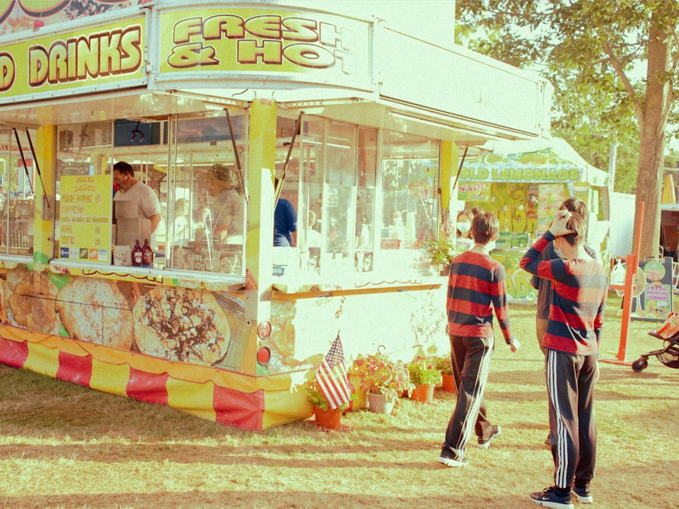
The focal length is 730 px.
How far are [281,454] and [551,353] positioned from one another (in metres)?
2.22

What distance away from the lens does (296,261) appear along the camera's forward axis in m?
6.56

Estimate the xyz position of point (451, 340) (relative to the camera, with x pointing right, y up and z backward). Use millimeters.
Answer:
(845, -648, -5511)

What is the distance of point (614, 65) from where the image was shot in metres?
15.7

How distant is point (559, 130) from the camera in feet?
60.6

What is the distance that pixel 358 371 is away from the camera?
6802 millimetres

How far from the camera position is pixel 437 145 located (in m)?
8.23

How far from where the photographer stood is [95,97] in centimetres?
594

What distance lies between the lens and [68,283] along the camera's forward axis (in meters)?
7.71

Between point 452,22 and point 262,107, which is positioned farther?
point 452,22

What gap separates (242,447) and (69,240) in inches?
129

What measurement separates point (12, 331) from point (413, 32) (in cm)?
567

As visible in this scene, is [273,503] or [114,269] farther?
[114,269]

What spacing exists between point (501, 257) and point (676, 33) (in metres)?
5.73

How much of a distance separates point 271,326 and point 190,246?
46.4 inches

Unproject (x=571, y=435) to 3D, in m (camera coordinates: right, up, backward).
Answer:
(1.46, -1.14, -4.58)

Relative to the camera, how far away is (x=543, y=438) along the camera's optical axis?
6332 millimetres

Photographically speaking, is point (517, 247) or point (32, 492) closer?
point (32, 492)

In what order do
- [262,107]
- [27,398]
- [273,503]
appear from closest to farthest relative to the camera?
[273,503], [262,107], [27,398]

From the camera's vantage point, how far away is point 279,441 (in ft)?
19.3

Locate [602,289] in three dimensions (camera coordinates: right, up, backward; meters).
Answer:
(1.70, -0.23, -4.72)

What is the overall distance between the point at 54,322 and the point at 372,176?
375 centimetres

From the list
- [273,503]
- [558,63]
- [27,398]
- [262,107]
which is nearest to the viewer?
[273,503]
